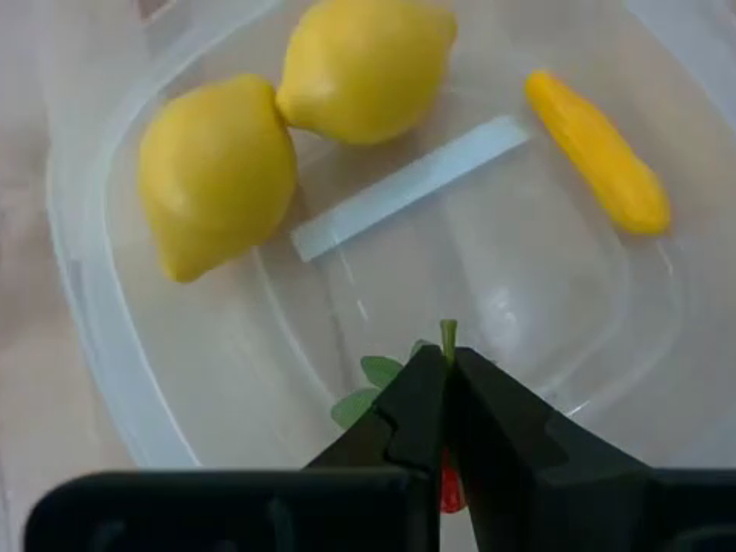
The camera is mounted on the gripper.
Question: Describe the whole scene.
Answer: The camera looks down into a translucent plastic container with a few items spread around inside it. Two yellow lemons touch each other at the upper left, a pale flat strip lies near the middle, and an elongated orange-yellow object sits at the upper right. At the bottom, a black gripper partly covers a red object with green leaves and a stem.

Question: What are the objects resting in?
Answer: They are in a translucent, whitish plastic container.

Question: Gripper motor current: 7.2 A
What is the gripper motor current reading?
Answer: The gripper motor current is 7.2 A.

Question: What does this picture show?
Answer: A dark gripper reaches over a translucent plastic container holding two lemons, an orange-yellow elongated object, a pale strip, and a red item with green leaves.

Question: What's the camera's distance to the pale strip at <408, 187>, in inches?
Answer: 6.7 inches or so.

